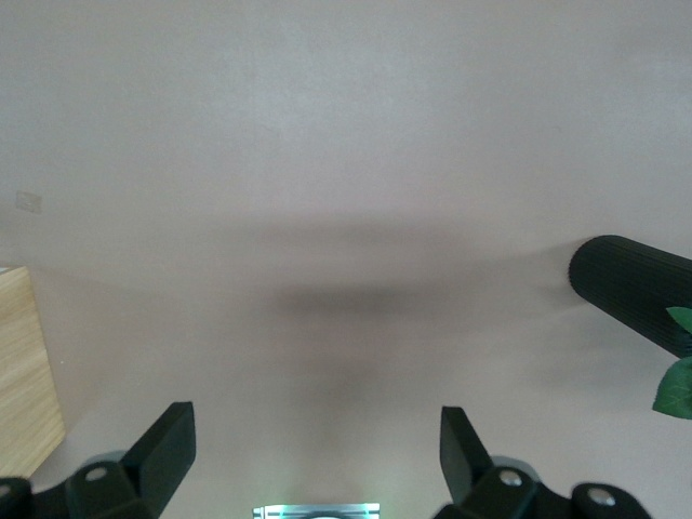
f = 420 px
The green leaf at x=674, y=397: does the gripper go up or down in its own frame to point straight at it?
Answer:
down
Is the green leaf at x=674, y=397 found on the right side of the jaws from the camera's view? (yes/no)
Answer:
yes
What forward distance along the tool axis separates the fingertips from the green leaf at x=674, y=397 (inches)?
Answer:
approximately 6.0 inches
